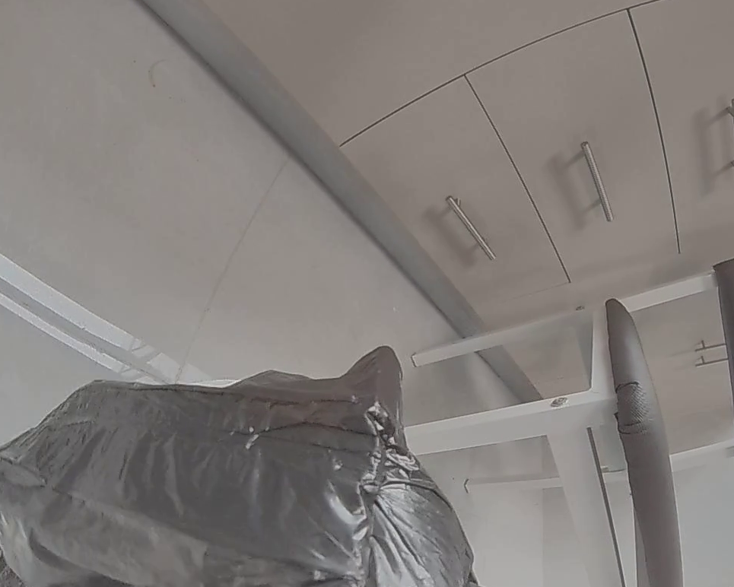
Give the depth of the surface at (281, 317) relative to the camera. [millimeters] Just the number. 591
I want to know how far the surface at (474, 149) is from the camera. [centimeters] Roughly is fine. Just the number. 58
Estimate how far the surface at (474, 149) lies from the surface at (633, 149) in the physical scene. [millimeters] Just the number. 239
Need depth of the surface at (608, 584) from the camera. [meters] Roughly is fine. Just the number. 0.30
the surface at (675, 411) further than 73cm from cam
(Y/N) Y.
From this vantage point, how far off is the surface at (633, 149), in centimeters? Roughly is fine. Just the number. 50
